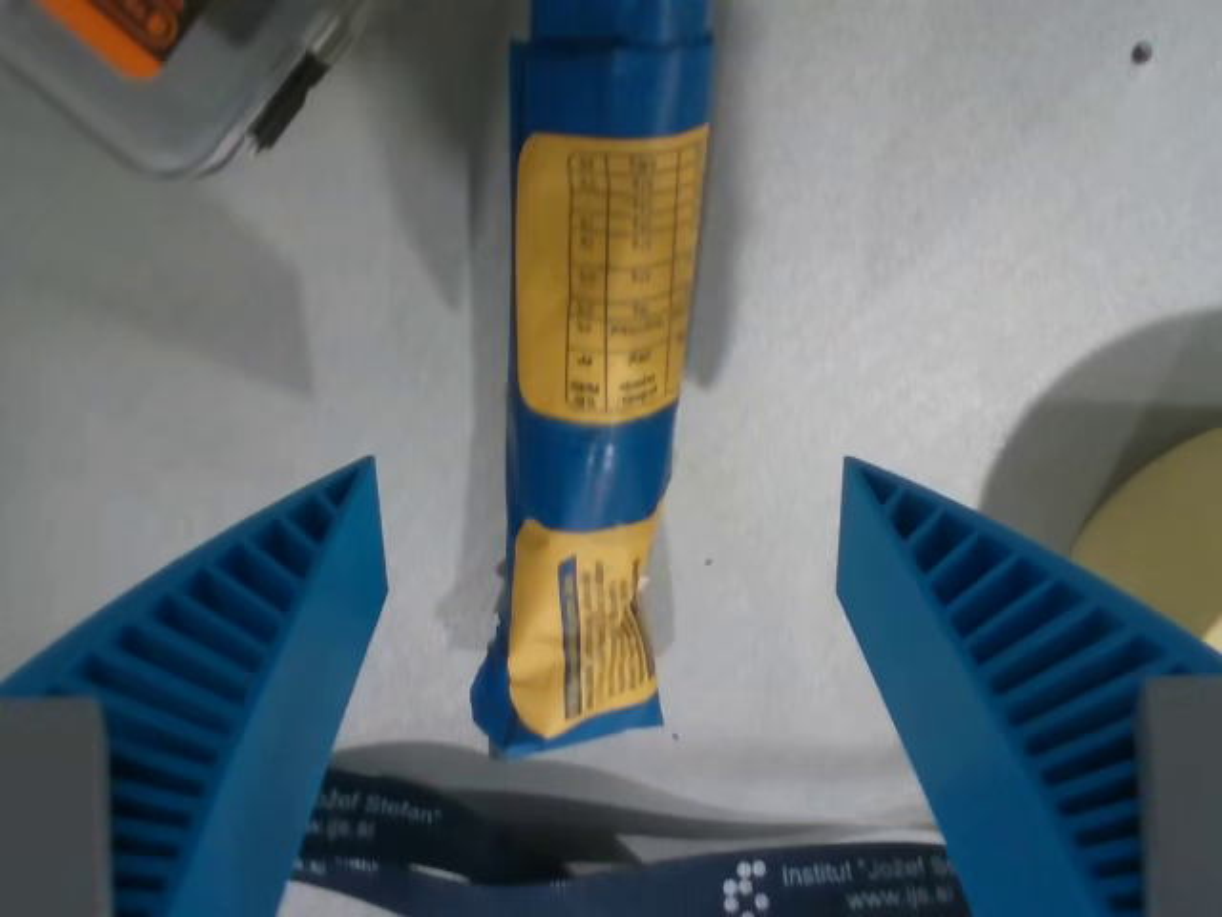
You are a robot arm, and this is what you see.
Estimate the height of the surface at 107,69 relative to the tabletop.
Its height is 3 cm.
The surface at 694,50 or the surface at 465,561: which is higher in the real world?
The surface at 694,50 is higher.
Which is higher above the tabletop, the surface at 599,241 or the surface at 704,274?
It's the surface at 599,241.
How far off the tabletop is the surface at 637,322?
Its height is 4 cm.
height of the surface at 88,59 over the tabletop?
Its height is 3 cm.
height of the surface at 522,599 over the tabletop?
Its height is 3 cm.
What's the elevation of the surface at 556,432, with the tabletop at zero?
It's 3 cm up.
